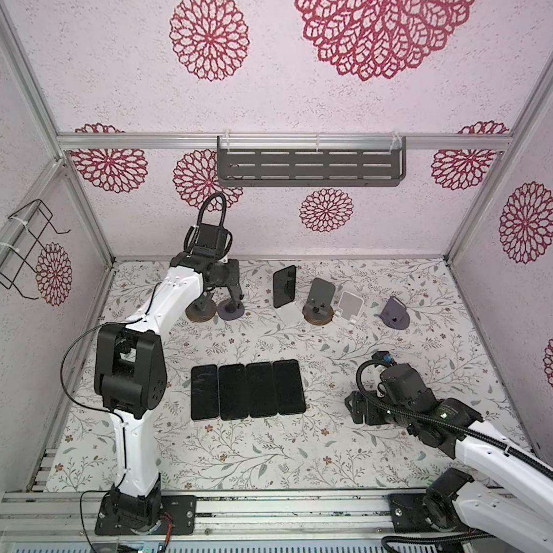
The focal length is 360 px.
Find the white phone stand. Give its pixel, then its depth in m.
(291, 316), 1.085 m
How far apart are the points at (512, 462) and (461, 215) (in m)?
0.865
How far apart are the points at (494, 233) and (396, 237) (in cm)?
28.8
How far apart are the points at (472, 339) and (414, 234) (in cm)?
39.3
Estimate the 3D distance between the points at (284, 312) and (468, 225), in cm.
65.7
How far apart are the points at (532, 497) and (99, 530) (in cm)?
76.6
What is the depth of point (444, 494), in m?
0.650
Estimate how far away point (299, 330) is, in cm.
105.5
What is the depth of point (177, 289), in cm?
62.8
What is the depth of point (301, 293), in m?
1.145
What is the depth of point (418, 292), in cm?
115.2
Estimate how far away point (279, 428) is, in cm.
87.7
